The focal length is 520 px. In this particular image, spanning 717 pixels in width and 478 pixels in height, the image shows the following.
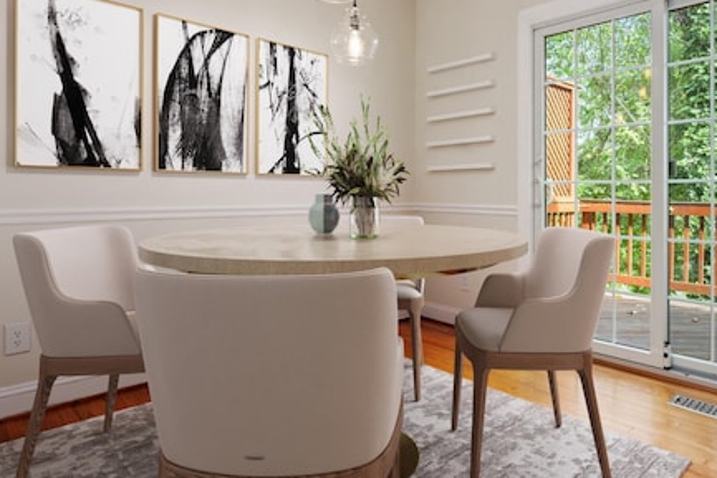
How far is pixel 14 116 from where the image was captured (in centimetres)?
237

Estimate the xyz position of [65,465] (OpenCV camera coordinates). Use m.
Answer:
(-1.01, 0.78, 2.00)

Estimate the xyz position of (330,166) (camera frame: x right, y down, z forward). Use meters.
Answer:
(-0.09, -0.26, 1.81)

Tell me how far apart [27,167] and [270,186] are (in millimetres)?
1222

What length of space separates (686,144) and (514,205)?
109 cm

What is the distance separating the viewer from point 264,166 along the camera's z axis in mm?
3181

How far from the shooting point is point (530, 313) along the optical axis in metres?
1.54

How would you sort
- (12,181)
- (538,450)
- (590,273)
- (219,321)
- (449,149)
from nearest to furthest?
(219,321)
(590,273)
(538,450)
(12,181)
(449,149)

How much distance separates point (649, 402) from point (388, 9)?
121 inches

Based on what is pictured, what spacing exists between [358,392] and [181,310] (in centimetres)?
34

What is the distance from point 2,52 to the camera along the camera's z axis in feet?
7.63

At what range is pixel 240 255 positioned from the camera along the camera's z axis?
1315 millimetres

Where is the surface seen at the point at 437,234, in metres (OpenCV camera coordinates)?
(0.30, -0.02, 1.89)

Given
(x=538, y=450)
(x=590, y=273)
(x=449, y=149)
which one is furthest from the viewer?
(x=449, y=149)

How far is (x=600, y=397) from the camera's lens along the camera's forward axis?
2438mm

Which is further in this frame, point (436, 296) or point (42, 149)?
point (436, 296)

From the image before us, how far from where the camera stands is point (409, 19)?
3910 mm

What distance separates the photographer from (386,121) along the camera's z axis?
3817 millimetres

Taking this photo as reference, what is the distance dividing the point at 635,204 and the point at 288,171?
207cm

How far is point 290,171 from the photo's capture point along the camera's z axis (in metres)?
3.30

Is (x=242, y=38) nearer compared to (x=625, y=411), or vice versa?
(x=625, y=411)

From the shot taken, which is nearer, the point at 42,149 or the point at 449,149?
the point at 42,149

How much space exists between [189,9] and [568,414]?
110 inches
